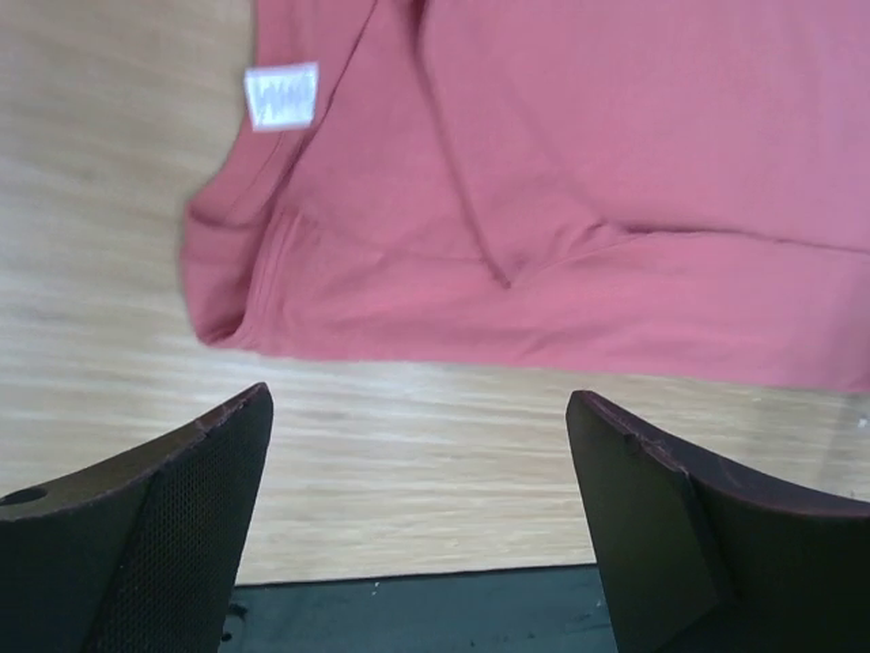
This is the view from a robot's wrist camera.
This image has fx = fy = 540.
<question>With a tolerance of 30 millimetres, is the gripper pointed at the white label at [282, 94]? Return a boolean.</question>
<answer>False</answer>
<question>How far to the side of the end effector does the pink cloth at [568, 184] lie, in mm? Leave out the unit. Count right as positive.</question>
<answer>+92</answer>
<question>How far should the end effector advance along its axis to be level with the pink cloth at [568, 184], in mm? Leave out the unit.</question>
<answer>213</answer>
